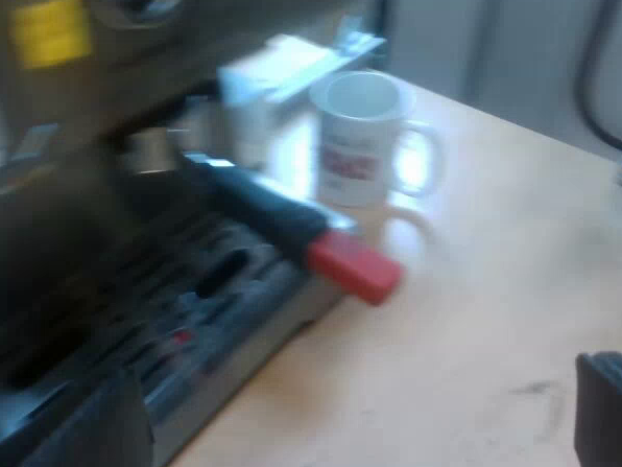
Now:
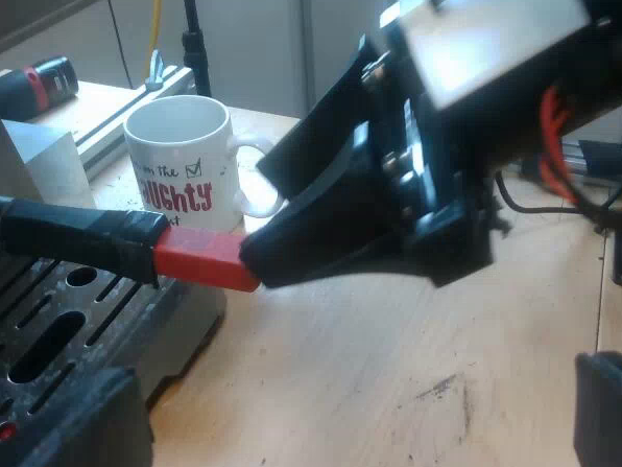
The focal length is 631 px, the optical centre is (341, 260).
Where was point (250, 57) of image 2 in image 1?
[427, 21]
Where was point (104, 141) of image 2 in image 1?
[287, 95]
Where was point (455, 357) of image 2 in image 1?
[557, 369]
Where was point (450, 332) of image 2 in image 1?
[558, 344]
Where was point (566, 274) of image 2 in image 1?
out of view
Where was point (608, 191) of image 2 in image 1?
out of view
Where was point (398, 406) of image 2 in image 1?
[493, 398]
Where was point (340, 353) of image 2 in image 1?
[452, 337]
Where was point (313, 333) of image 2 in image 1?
[432, 313]
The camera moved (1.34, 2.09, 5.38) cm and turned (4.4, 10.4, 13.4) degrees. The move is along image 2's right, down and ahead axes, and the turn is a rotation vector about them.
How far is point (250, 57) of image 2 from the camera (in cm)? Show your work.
Same point in image 1: (427, 21)
Lens distortion: small
Without the rotation = (427, 21) rotated by (-4.4, -10.4, -13.4) degrees = (262, 75)
Shift in y = 75 - 57 = 18 px
Pixels from centre = 75 - 260 = -185 px
Depth = (focal length × move down - pixels from centre × move ahead) / shift = (631 × 2.09 - (-185) × 5.38) / 18 = (1318.79 - (-995.3)) / 18 = 2314.09 / 18 = 128.6 cm
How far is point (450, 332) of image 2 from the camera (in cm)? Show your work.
Same point in image 1: (558, 344)
Lens distortion: small
Without the rotation = (558, 344) rotated by (-4.4, -10.4, -13.4) degrees = (457, 351)
Shift in y = 351 - 332 = 19 px
Pixels from centre = 351 - 260 = 91 px
Depth = (focal length × move down - pixels from centre × move ahead) / shift = (631 × 2.09 - 91 × 5.38) / 19 = (1318.79 - 489.58) / 19 = 829.21 / 19 = 43.6 cm
